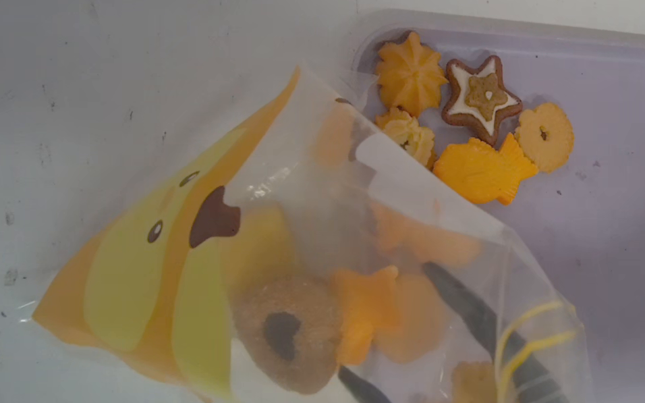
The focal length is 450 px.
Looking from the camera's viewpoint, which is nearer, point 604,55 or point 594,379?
point 594,379

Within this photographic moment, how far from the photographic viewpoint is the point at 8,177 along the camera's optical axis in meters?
0.257

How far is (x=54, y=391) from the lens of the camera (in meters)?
0.248

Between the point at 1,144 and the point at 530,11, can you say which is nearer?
the point at 1,144

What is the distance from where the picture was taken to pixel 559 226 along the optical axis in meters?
0.266

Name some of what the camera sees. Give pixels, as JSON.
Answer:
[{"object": "bag", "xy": [380, 316]}]

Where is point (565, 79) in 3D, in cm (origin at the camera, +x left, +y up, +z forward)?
(-16.5, 7.9, 27.8)

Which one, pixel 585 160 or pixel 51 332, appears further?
pixel 585 160

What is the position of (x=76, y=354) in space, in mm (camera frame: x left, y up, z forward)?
(99, -60, 249)

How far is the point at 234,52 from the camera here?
26.9 centimetres

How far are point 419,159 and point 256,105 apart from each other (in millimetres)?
92

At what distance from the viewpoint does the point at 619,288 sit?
0.264 meters

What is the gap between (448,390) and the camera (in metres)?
0.133

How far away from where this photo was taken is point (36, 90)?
0.262 metres

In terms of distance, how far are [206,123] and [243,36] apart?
0.050 m

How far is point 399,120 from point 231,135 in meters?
0.084

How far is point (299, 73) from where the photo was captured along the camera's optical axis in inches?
9.92

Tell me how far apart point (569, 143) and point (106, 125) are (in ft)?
0.839
